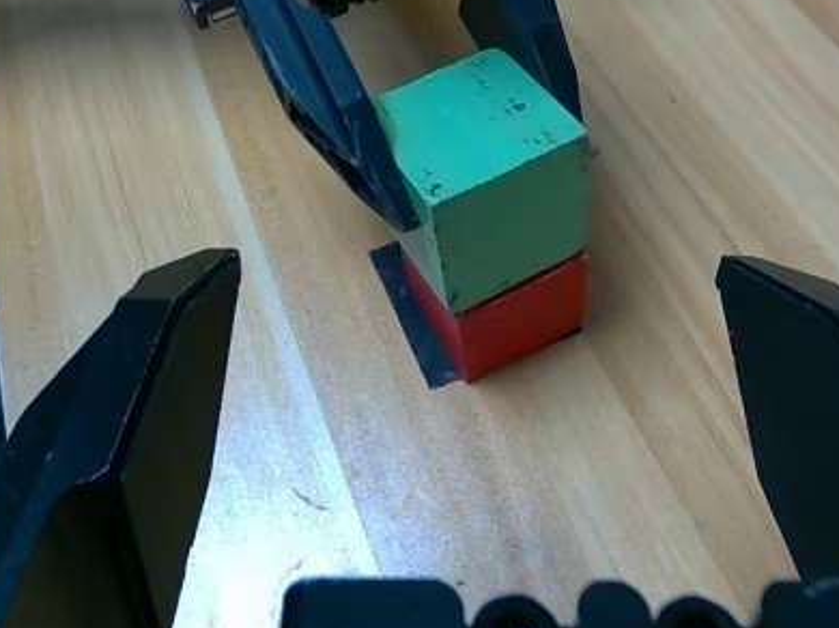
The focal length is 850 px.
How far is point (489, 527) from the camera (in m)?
0.22
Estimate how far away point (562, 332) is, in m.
0.25
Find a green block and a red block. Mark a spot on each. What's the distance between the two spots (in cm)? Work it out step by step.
Green block: at (489, 149), depth ≈ 19.1 cm
Red block: at (528, 317), depth ≈ 23.4 cm
Gap in the image plane ≈ 4.4 cm
Depth gap = 23.4 − 19.1 = 4.3 cm
Total distance = √(gap in the image plane² + depth gap²) = √(4.4² + 4.3²) = 6.2 cm
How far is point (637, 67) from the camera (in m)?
0.31
